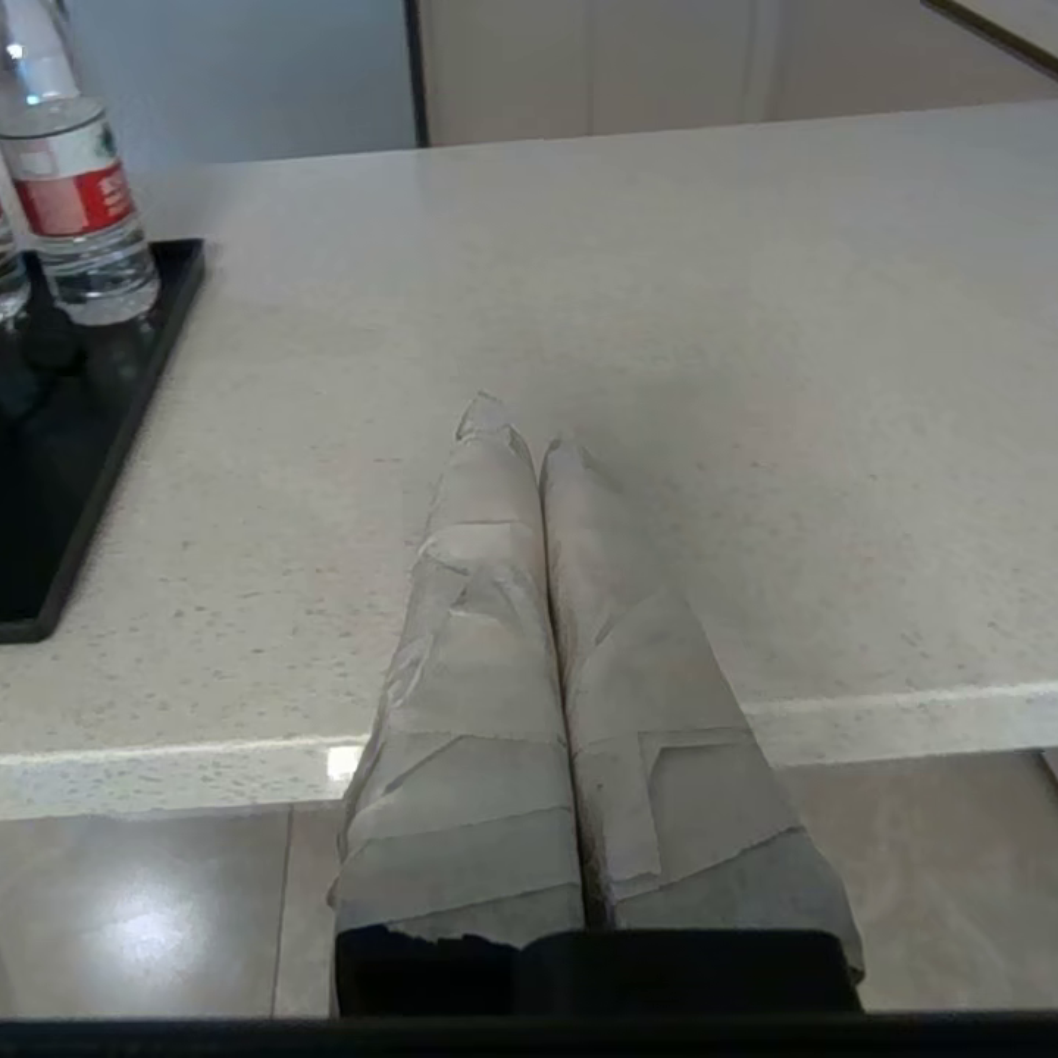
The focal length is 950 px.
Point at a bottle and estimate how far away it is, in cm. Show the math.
Pixel: (47, 119)
Opposite edges: (12, 175), (112, 137)
Span in pixels = √((112 − 12)² + (175 − 137)²) = 107 px
True span ≈ 6.0 cm
Depth = focal length × true span ÷ span in pixels = 950 × 6.0 ÷ 107 = 53.3 cm
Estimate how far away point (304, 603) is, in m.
0.402
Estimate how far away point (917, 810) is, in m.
1.282
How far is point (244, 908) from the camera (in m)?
1.237
